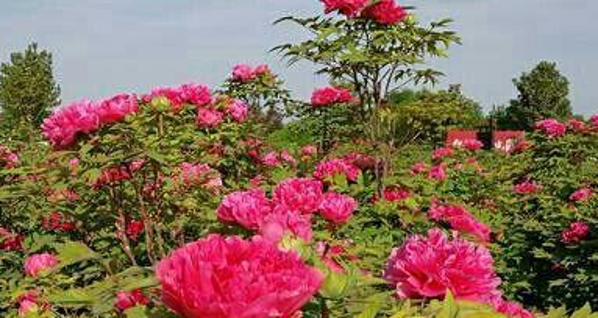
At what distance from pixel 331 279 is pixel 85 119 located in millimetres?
1544

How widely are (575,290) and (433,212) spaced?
204 centimetres

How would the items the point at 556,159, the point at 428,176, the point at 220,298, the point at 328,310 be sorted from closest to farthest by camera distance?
the point at 220,298 < the point at 328,310 < the point at 428,176 < the point at 556,159

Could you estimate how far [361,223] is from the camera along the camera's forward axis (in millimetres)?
3236

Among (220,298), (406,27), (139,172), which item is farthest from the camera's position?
(406,27)

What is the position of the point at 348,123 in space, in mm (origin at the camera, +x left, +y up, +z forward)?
(-369, 264, 5010)

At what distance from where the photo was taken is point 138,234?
3479 mm

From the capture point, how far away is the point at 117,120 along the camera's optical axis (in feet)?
8.07

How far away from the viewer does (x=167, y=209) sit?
3334 mm

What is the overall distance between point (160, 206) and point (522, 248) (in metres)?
2.95

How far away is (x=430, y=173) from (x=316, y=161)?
3.77 ft

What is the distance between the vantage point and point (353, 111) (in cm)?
492

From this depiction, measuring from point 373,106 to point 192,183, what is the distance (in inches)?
59.7

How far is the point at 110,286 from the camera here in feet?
4.59

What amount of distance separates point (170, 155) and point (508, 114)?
4886cm

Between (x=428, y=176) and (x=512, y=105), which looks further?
(x=512, y=105)

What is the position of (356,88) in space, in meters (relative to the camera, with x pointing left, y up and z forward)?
(-0.37, 0.46, 4.33)

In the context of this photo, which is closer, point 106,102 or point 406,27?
point 106,102

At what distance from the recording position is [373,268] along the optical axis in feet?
6.82

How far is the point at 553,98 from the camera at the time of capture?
149ft

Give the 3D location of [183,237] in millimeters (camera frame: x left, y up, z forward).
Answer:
(584, -398, 3335)

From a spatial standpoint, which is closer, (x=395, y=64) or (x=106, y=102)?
(x=106, y=102)

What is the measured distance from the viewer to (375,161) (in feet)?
13.4
